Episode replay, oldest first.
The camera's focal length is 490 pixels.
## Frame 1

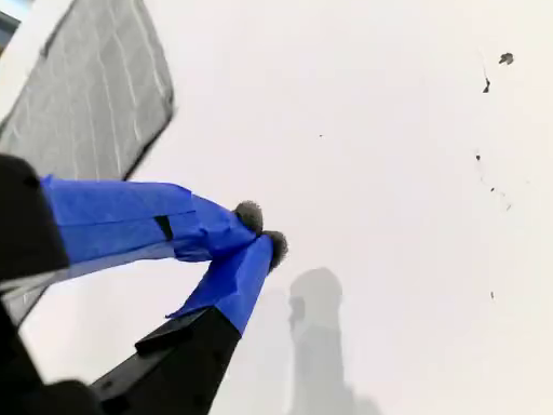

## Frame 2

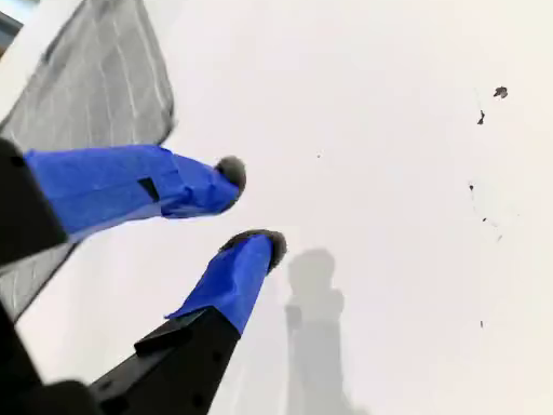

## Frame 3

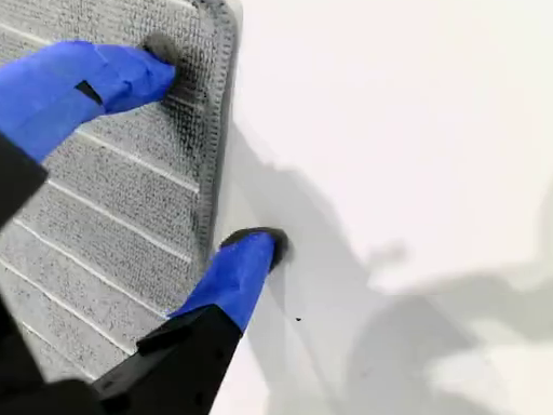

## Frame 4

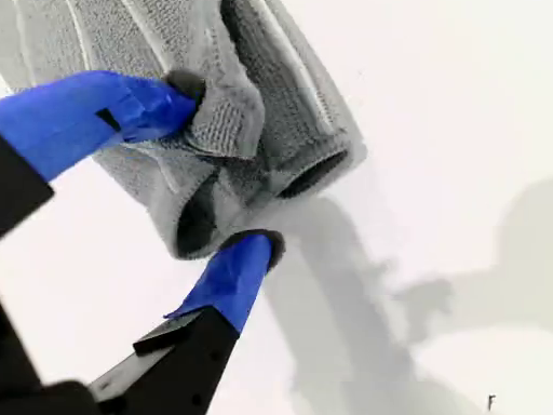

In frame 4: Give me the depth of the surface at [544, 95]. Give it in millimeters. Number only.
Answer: 132
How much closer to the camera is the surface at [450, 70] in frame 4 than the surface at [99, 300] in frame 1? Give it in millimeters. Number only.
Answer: 116
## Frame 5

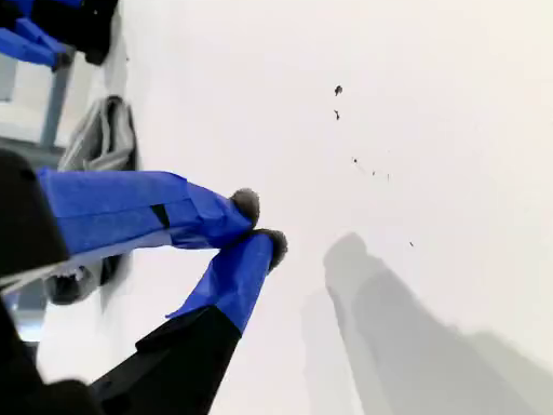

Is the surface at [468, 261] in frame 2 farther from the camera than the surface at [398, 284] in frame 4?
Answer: No.
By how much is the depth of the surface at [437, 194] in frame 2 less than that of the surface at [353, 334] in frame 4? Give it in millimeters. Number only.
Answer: 37
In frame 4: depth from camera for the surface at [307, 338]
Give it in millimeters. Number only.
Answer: 187
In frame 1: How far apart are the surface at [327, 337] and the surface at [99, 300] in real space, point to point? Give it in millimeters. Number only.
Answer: 152
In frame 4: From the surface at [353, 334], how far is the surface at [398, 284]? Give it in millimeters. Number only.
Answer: 27
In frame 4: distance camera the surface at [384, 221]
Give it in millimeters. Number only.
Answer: 162
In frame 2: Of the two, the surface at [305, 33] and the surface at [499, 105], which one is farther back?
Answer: surface at [305, 33]
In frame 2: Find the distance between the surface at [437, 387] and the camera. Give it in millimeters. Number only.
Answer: 122
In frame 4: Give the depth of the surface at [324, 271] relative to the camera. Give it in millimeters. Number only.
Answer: 177
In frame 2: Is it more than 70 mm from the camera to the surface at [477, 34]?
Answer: Yes.
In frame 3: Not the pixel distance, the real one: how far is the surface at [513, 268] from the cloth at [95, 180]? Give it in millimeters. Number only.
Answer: 144
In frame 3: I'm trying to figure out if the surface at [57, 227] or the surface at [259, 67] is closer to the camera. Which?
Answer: surface at [259, 67]
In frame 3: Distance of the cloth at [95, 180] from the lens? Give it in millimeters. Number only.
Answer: 184
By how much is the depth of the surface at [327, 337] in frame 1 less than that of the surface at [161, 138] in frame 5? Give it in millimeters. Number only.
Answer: 220
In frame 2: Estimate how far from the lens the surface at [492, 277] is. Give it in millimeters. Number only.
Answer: 121
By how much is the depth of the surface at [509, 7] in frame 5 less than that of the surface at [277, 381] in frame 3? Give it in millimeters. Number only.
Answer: 59
